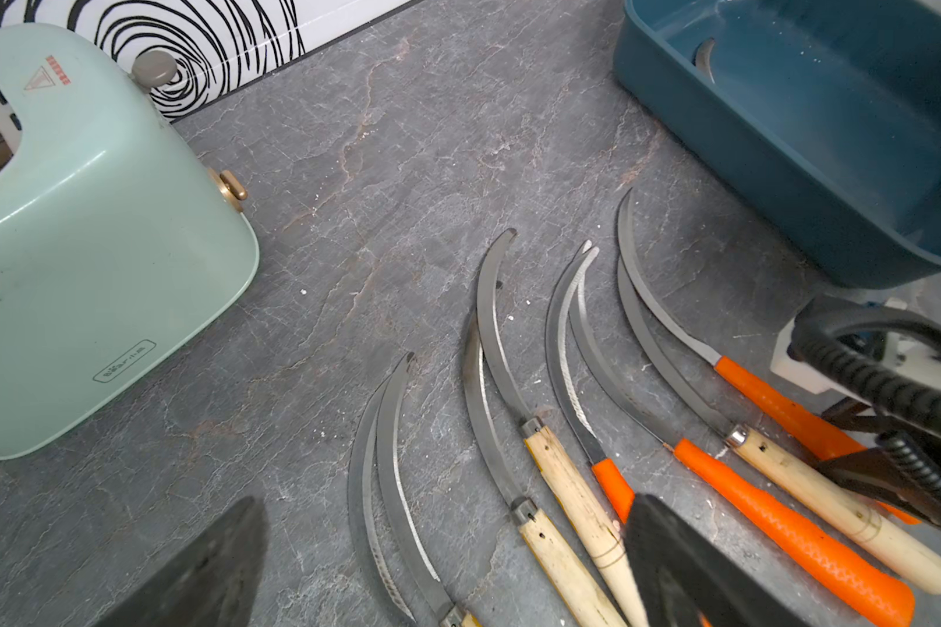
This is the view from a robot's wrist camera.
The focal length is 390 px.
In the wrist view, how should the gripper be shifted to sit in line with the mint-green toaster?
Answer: left 196 millimeters, then up 3 millimeters
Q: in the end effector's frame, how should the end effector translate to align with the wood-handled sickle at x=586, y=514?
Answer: right 92 millimeters, then down 149 millimeters
